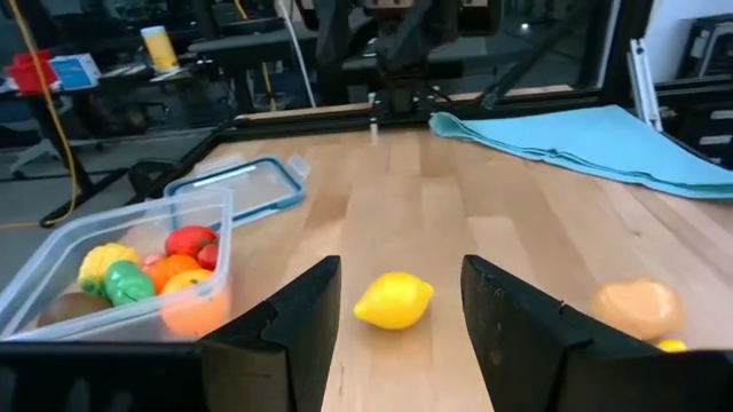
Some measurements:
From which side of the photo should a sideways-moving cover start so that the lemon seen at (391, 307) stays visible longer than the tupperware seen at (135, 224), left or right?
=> left
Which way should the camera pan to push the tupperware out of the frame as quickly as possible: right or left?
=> right
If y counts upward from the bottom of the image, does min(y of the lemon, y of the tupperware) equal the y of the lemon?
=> yes
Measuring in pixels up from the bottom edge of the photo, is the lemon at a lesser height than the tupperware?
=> yes
